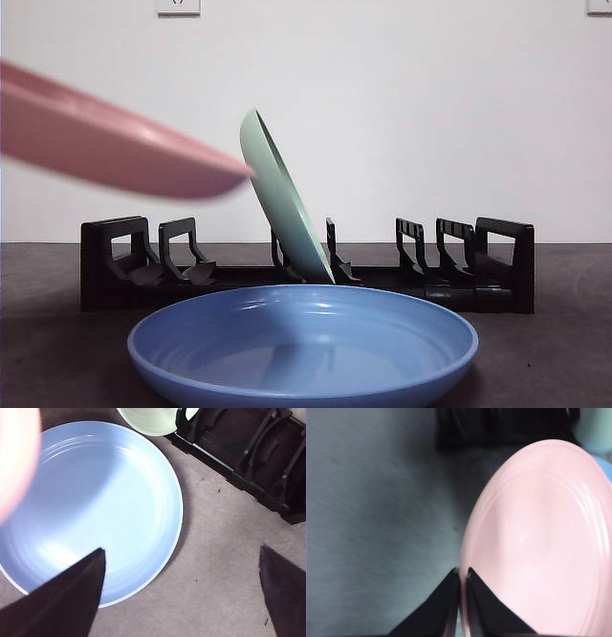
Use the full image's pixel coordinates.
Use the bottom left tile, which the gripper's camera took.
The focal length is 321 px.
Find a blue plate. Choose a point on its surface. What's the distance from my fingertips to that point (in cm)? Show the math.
Where the fingertips would meet: pixel (184, 557), depth: about 12.3 cm
Blue plate: pixel (91, 503), depth: about 36.4 cm
Forward = object depth - fingertip depth = 36.4 - 12.3 = 24.1 cm
Right of the fingertips: about -10.4 cm
Down from the fingertips: about -0.4 cm
Total distance = sqrt(forward^2 + right^2 + down^2) = sqrt(24.1^2 + (-10.4)^2 + (-0.4)^2) = 26.3 cm
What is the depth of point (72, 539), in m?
0.351
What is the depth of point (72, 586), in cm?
9.2
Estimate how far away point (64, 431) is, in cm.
36.6
